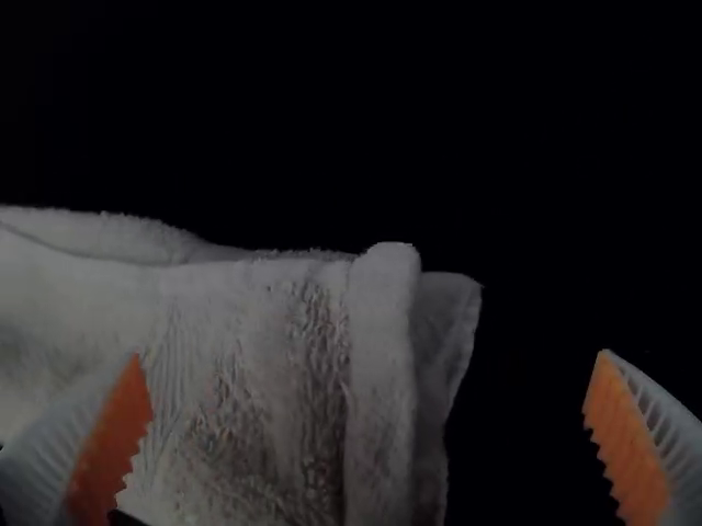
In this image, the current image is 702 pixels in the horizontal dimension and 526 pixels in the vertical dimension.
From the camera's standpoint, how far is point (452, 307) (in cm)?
16.7

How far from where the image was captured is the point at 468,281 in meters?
0.170

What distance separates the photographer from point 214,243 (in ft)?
0.672

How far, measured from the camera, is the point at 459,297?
0.168m

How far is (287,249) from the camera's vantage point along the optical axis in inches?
7.77
